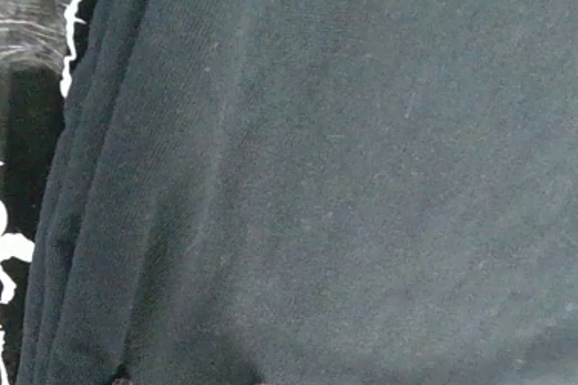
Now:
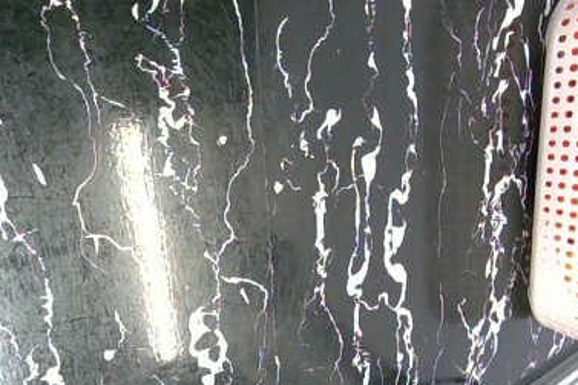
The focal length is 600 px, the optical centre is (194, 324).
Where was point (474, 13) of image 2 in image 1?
out of view
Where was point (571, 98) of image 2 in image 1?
out of view
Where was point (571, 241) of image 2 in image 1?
out of view
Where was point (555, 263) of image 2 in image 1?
out of view
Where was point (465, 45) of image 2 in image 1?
out of view
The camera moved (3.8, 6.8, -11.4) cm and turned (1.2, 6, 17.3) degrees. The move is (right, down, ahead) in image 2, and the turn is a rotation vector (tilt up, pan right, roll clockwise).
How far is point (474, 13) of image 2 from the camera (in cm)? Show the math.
Match in image 1: out of view, so can't triangulate
Estimated depth: about 40.8 cm
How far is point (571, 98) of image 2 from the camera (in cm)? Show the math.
Match in image 1: out of view, so can't triangulate
Estimated depth: about 46.1 cm
